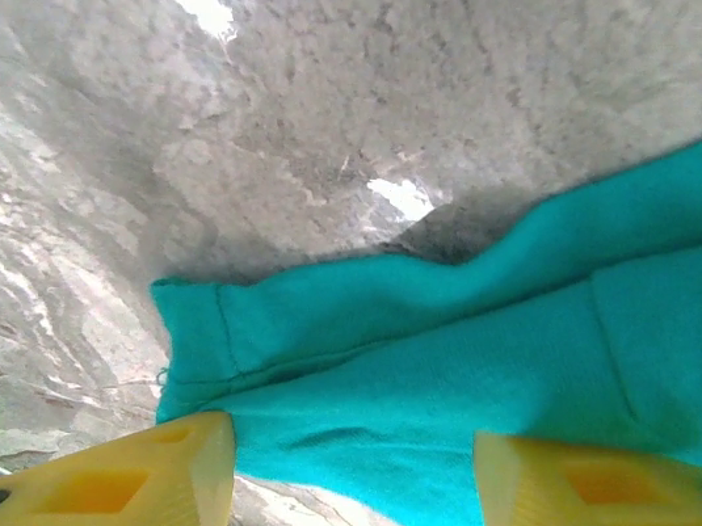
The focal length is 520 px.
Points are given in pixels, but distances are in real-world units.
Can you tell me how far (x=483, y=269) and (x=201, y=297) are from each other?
0.046 metres

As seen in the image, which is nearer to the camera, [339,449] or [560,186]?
[560,186]

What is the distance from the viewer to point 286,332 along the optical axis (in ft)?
0.280

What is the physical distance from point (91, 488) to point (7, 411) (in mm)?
83

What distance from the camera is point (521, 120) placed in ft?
0.197

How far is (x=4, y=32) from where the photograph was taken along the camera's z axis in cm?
6.2

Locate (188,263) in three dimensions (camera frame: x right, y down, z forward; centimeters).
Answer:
(-2.7, 0.0, 8.5)

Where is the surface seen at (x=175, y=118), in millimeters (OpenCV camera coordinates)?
(-23, -19, 67)

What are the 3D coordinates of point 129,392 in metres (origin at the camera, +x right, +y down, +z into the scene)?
(-0.050, 0.030, 0.117)

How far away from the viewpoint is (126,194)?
7.7 centimetres

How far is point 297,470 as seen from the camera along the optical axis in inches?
4.23

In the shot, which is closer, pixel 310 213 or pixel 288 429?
pixel 310 213

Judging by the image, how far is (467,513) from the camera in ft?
0.371

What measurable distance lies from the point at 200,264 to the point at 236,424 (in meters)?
0.032

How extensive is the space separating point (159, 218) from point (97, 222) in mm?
11

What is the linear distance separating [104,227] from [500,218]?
6.2 cm

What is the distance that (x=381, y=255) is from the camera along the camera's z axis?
7.7cm

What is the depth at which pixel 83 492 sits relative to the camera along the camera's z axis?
7.1 centimetres

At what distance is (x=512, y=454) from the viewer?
7.4 cm

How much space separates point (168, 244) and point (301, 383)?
0.032 meters

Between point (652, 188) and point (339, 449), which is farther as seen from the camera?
point (339, 449)
